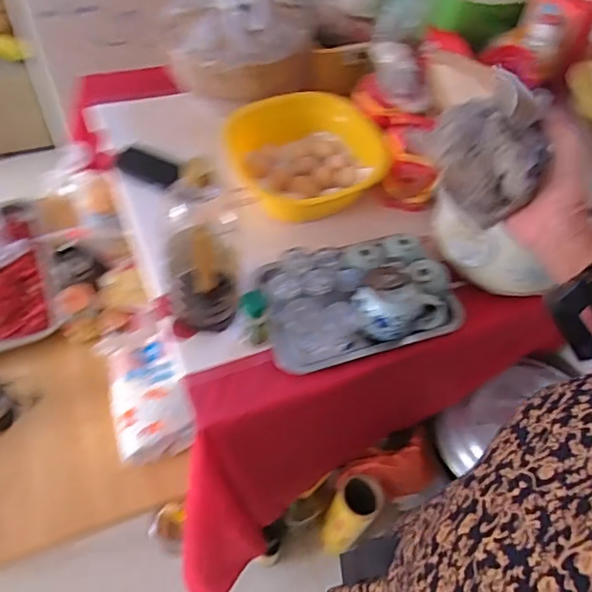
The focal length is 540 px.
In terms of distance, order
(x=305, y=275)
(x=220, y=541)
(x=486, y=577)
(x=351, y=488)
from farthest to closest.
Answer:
(x=351, y=488) → (x=220, y=541) → (x=305, y=275) → (x=486, y=577)

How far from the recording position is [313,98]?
3.280 ft

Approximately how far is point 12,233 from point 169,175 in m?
0.391

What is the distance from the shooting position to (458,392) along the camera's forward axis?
105.8 cm

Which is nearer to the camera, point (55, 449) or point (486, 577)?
point (486, 577)

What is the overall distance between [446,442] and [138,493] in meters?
0.617

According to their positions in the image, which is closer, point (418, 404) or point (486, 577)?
point (486, 577)

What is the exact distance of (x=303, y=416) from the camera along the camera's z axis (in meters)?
0.821

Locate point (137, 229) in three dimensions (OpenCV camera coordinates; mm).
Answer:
(-286, -119, 969)

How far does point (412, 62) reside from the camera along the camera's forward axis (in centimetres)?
91.9

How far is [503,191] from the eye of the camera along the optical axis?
1.621 feet

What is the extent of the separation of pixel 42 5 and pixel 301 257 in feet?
3.860

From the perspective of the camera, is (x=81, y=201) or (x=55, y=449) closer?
(x=55, y=449)

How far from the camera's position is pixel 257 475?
89.3cm

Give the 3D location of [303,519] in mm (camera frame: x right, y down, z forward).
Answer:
(16, 490, 1179)

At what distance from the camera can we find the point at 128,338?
38.24 inches

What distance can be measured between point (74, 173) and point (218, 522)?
70.7 cm

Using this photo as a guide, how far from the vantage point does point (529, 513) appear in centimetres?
27.5

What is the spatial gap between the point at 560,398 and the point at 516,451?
4.7cm

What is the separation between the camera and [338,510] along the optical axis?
1074mm

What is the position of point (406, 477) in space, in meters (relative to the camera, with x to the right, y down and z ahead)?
(0.223, 0.367, 1.084)

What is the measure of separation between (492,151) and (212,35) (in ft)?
2.097

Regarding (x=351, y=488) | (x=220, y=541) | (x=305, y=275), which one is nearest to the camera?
(x=305, y=275)
